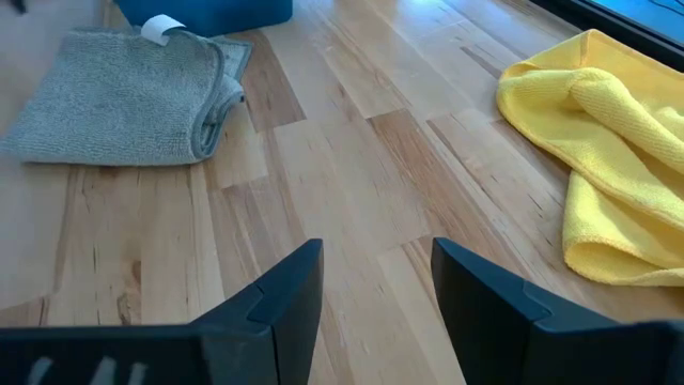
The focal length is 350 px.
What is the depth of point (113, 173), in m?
0.25
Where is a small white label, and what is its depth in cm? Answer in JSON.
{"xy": [160, 22], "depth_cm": 27.9}
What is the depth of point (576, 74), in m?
0.26
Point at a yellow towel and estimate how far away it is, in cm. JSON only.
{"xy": [590, 97], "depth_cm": 25.2}
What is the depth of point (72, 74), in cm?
28.4
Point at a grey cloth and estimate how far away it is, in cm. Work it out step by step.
Pixel: (131, 102)
Opposite edges: (34, 95), (239, 100)
Size in pixels = sqrt((239 - 34)**2 + (100 - 95)**2) = 205 px
Actual size ~ 16.5 cm
Distance from the camera = focal length * actual size / size in pixels = 350 * 16.5 / 205 = 28.2 cm
